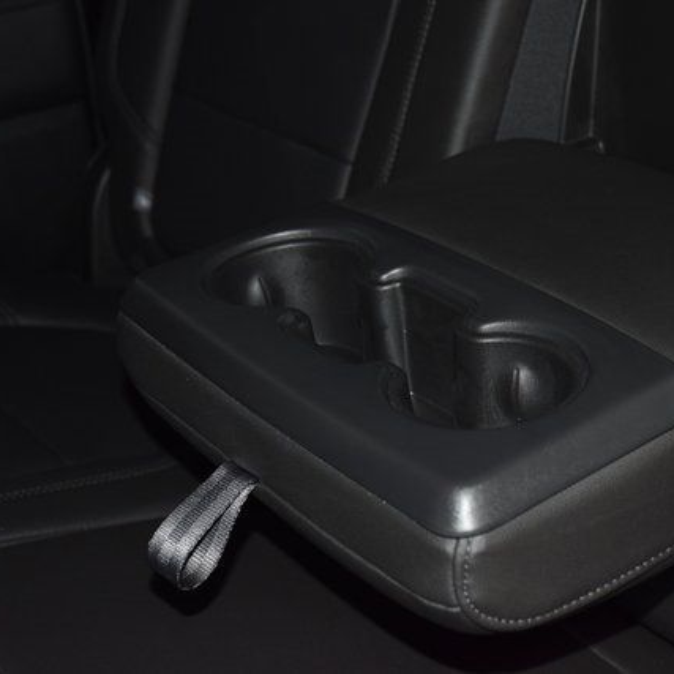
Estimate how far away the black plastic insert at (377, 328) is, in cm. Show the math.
Edge pixels: (234, 256), (551, 411)
Real span ≈ 17.6 cm
Span in the image = √((551 - 234)² + (411 - 256)²) = 353 px
Focal length ≈ 1430 px
Depth = focal length · real span / span in the image = 1430 · 17.6 / 353 = 71.3 cm
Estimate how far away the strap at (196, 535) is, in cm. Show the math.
Edge pixels: (245, 471), (164, 580)
Real span ≈ 6.4 cm
Span in the image = √((245 - 164)² + (580 - 471)²) = 136 px
Depth = focal length · real span / span in the image = 1430 · 6.4 / 136 = 67.3 cm
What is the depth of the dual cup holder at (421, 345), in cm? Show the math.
Edge pixels: (237, 255), (553, 410)
Real span ≈ 17.6 cm
Span in the image = √((553 - 237)² + (410 - 255)²) = 352 px
Depth = focal length · real span / span in the image = 1430 · 17.6 / 352 = 71.5 cm
